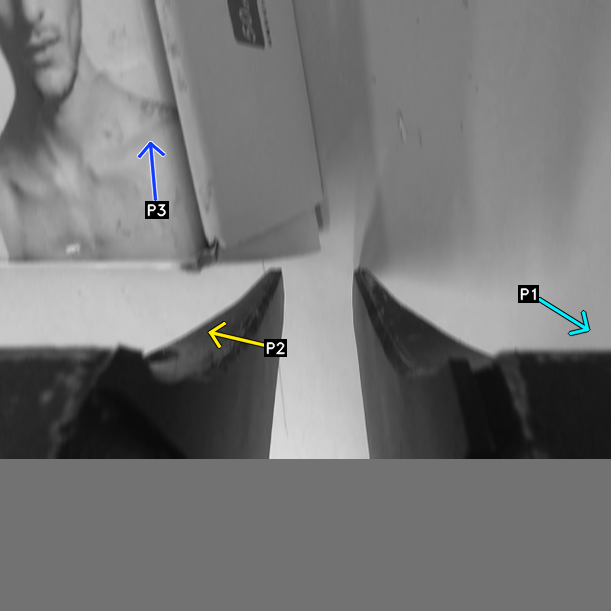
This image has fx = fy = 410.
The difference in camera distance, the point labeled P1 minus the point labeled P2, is 0.032 m.
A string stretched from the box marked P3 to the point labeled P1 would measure 0.136 m.
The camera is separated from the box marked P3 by 0.103 m.
